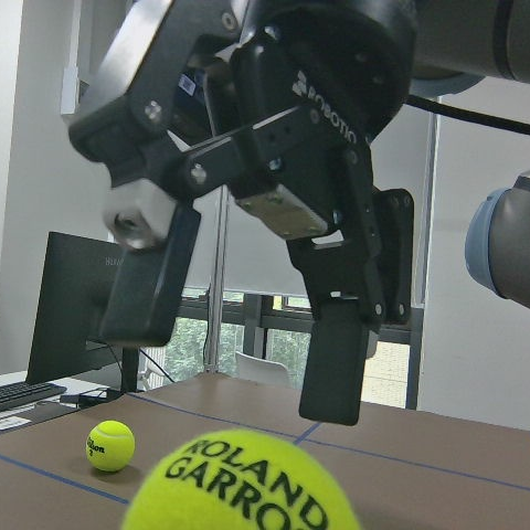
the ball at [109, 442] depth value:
70.7 cm.
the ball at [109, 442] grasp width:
6.5 cm.
